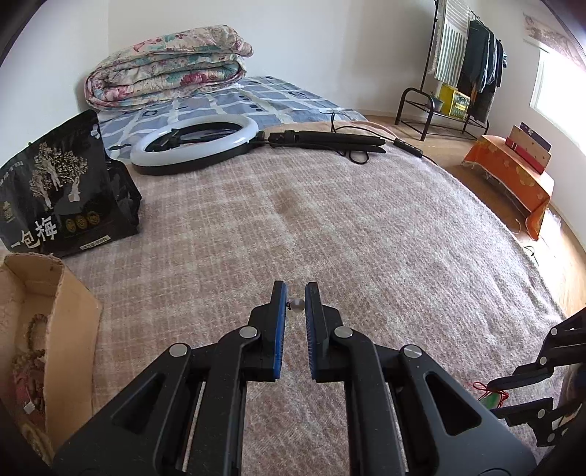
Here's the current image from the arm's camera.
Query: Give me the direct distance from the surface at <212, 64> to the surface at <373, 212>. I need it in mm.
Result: 928
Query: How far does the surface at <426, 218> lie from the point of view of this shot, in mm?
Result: 265
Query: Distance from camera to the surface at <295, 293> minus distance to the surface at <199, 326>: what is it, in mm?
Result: 29
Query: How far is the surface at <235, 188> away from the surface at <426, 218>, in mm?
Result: 255
